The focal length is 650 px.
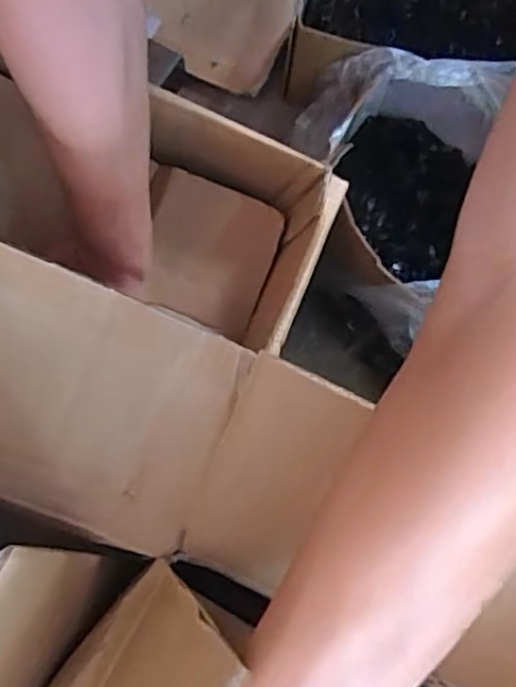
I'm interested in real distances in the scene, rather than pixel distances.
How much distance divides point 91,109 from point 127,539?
0.791ft

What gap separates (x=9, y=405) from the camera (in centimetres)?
35.0

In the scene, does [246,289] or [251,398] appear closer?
[251,398]

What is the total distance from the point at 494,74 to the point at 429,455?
1.236 ft

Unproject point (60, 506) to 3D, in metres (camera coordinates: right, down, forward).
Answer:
(-0.113, 0.092, 0.369)

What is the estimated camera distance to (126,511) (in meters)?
0.370

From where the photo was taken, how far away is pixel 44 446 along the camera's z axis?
358 mm

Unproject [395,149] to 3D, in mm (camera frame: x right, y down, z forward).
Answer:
(121, -171, 566)

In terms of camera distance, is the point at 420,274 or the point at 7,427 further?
the point at 420,274

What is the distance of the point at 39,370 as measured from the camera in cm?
34.5

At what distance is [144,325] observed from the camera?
1.106ft

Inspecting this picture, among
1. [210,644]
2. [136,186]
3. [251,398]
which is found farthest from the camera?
[136,186]

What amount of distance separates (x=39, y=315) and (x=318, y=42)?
32.6cm

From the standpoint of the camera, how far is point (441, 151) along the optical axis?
22.12 inches

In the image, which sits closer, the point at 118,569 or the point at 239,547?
the point at 239,547

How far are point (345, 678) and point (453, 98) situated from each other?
433 mm

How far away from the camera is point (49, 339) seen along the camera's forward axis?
340 millimetres

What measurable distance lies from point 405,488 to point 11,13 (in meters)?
0.276

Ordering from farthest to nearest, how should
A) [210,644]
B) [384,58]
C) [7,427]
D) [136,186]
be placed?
1. [384,58]
2. [136,186]
3. [7,427]
4. [210,644]

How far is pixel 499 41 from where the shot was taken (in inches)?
22.65

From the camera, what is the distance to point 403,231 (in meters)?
0.566

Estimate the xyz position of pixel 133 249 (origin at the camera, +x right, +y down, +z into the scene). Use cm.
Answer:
(-8.4, -6.4, 43.2)

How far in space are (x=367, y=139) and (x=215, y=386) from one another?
1.060 ft
